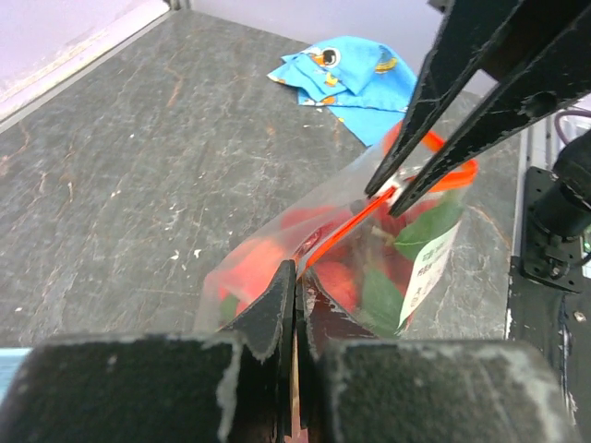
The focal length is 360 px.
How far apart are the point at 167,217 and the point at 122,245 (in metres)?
0.06

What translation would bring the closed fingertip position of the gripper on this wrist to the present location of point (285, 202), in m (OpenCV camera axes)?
(-0.018, -0.043, 0.321)

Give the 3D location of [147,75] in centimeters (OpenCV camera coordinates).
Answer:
(-26.1, -24.7, 60.7)

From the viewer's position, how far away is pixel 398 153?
15.2 cm

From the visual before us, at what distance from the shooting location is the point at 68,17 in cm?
58.7

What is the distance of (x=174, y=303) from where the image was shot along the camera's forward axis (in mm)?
380

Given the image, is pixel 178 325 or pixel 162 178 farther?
pixel 162 178

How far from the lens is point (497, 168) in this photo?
541 mm

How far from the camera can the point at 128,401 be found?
3.0 centimetres

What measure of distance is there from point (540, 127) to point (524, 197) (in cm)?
18.7

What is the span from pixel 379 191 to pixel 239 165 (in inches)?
14.13

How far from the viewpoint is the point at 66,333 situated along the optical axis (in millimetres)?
352

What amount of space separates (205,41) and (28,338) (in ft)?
1.88

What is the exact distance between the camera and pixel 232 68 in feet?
2.09

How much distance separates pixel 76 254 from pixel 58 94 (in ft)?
1.02

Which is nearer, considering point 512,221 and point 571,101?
point 571,101

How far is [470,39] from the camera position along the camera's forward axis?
4.42 inches

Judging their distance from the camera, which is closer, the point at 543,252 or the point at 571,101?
the point at 571,101

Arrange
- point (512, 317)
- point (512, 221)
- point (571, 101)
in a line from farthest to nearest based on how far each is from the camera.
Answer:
1. point (512, 221)
2. point (512, 317)
3. point (571, 101)

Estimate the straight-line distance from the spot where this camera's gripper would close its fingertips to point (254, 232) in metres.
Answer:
0.29

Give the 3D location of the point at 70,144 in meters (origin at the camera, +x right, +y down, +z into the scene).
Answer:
(-0.323, -0.107, 0.500)

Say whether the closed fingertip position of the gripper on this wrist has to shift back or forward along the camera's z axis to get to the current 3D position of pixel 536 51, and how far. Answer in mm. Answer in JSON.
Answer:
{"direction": "back", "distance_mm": 44}

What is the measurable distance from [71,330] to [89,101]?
1.215ft

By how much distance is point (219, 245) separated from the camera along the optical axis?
0.42 metres

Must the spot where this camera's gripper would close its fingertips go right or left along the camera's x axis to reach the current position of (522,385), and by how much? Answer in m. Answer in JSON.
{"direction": "right", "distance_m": 0.021}

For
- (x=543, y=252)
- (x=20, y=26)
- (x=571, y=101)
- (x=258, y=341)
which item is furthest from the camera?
(x=20, y=26)

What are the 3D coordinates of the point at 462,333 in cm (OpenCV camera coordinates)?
(17.3, 12.1, 38.5)
